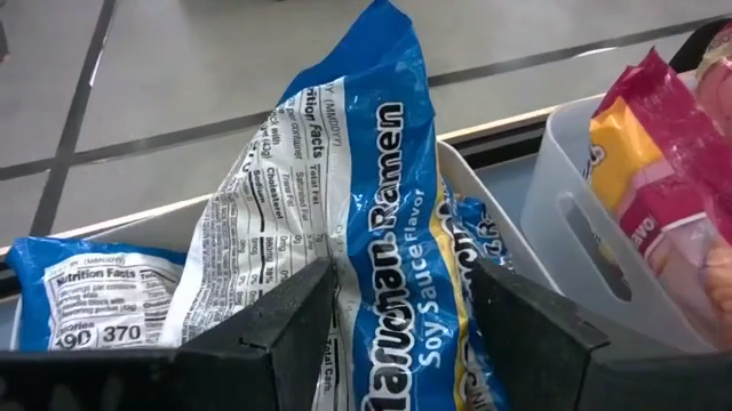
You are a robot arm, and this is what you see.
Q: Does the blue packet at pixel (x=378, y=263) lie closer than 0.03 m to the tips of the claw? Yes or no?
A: yes
